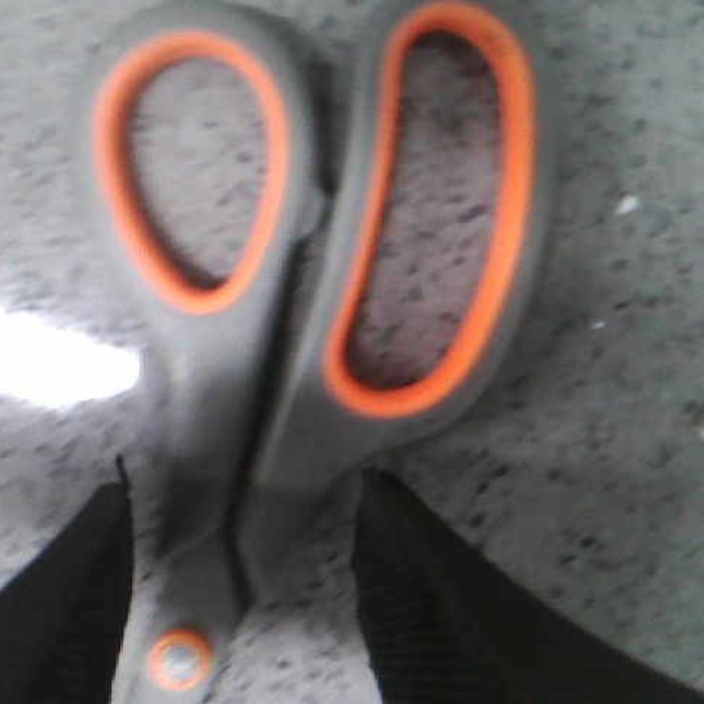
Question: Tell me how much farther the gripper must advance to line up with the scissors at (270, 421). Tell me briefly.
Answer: About 0.8 cm.

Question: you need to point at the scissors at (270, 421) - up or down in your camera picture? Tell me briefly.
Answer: Up.

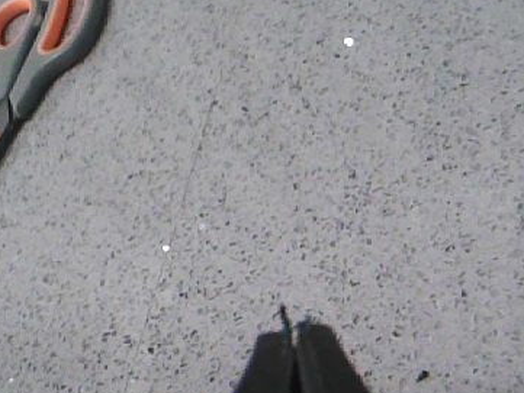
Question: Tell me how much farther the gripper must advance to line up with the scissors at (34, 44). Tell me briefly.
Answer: About 30.4 cm.

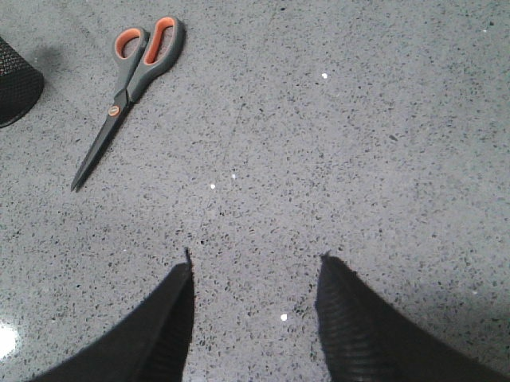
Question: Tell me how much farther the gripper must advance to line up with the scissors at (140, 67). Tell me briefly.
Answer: About 29.4 cm.

